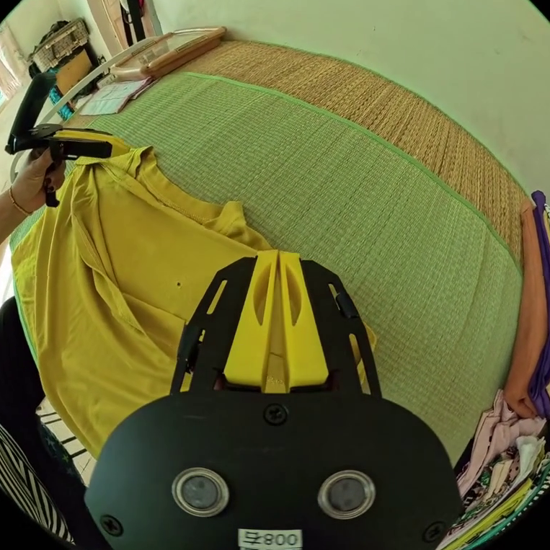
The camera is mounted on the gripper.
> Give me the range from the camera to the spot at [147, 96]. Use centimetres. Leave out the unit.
43.0
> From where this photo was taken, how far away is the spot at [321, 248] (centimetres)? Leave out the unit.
30.4
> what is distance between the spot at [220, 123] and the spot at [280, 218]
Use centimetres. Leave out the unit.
28.5
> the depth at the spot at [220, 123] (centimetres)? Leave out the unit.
36.5
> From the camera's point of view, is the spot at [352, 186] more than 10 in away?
Yes
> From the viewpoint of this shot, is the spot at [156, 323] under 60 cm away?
Yes
